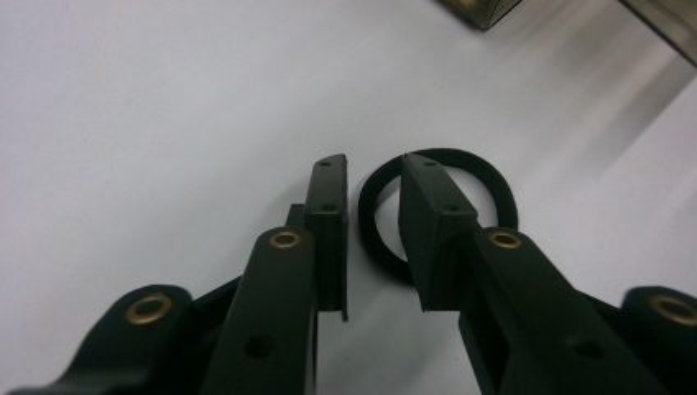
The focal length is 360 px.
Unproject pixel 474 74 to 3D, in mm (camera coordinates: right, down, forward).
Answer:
(44, -43, 125)

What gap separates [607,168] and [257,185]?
0.370 ft

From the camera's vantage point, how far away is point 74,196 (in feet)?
0.38

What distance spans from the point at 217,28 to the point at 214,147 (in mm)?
49

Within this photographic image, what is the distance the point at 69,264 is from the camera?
4.28 inches

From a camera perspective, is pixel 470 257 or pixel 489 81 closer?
pixel 470 257

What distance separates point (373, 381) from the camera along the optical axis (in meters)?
0.10

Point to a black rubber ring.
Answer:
[443, 155]

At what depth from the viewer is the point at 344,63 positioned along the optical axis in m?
0.13

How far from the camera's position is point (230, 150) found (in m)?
0.12

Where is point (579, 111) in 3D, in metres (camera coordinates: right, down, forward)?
(0.078, -0.029, 0.120)

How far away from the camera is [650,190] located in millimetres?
112

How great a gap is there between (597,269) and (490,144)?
49 millimetres

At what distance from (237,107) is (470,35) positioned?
8.8 cm

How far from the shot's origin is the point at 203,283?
10.6 cm

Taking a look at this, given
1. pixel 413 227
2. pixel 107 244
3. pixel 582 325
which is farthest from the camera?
pixel 107 244

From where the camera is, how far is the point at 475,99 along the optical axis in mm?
122

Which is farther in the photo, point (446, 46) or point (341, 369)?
point (446, 46)
